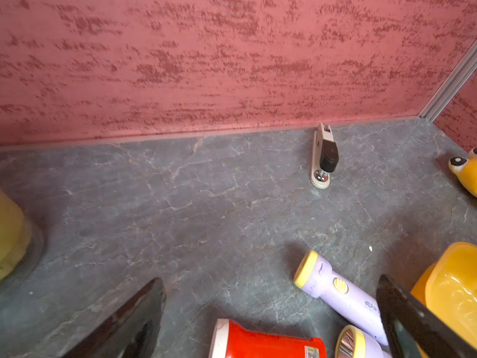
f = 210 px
Operator: the depth at the orange-yellow plastic tray at pixel <468, 288>? A rough figure will do.
Robot: 316 millimetres
Operator: What is the lateral distance, with direction, from the gripper tips to the orange-yellow plastic tray at pixel <468, 288>? A rough figure will do.
Robot: right 293 millimetres
Operator: Please tell me how far I should go up or down in the gripper's frame to center on the orange-yellow plastic tray at pixel <468, 288>. A rough figure will do.
Robot: down 206 millimetres
